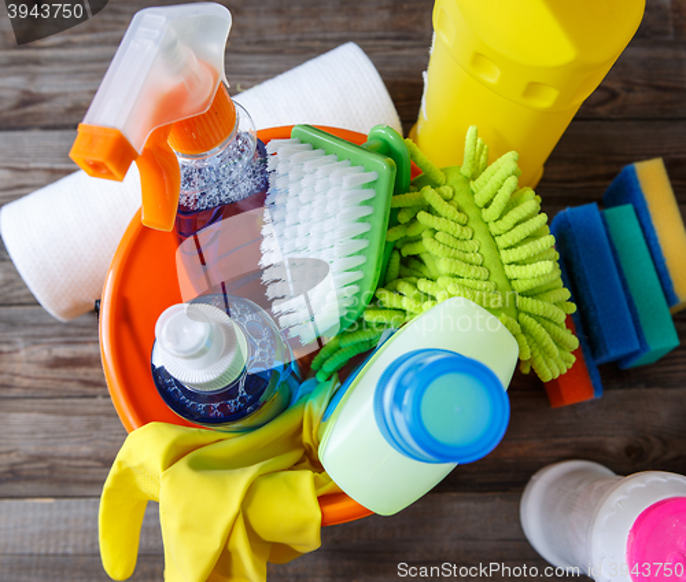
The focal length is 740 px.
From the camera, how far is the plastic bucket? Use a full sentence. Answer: The plastic bucket appears at a camera distance of 0.479 m.
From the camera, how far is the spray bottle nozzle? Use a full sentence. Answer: The spray bottle nozzle appears at a camera distance of 0.333 m.
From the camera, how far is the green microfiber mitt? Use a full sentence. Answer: The green microfiber mitt appears at a camera distance of 0.408 m.
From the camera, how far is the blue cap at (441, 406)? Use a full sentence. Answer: The blue cap at (441, 406) appears at a camera distance of 0.322 m.
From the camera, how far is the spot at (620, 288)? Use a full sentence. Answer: The spot at (620, 288) appears at a camera distance of 0.546 m.
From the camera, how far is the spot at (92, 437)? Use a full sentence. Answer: The spot at (92, 437) appears at a camera distance of 0.614 m.
